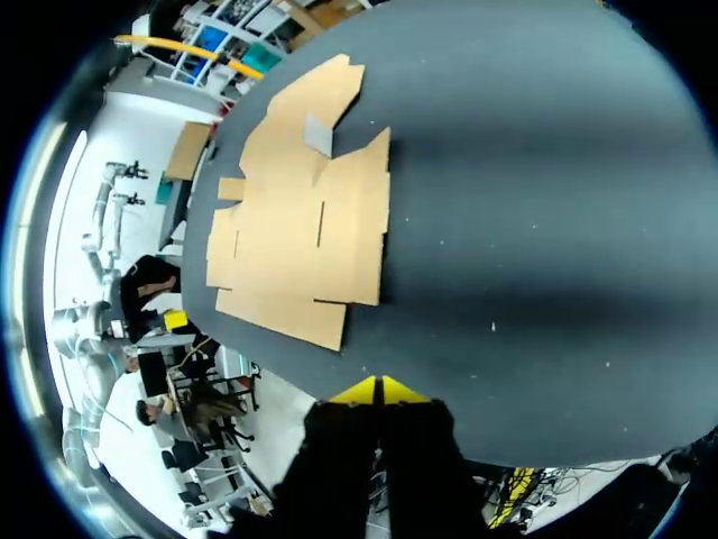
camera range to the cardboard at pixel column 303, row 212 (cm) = 22
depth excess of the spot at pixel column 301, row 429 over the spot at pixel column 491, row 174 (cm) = 125
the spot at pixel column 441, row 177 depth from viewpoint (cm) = 15
